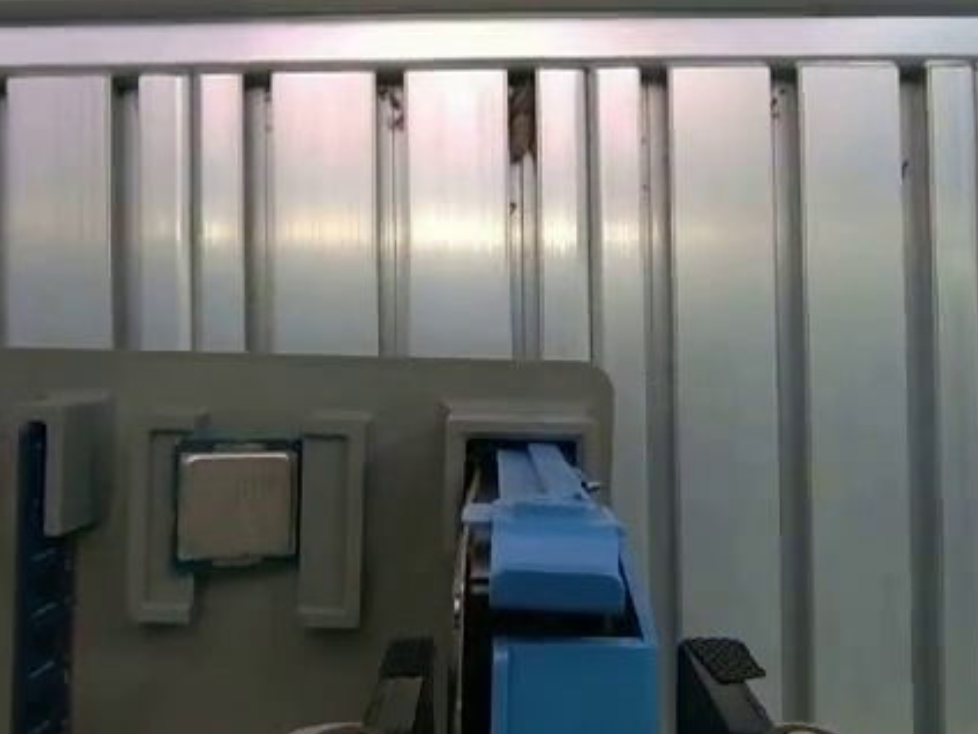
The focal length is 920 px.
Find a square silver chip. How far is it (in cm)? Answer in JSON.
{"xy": [238, 492], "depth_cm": 25.4}
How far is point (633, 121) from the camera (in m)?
0.277
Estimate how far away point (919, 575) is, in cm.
27.7
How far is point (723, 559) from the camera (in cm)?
27.5
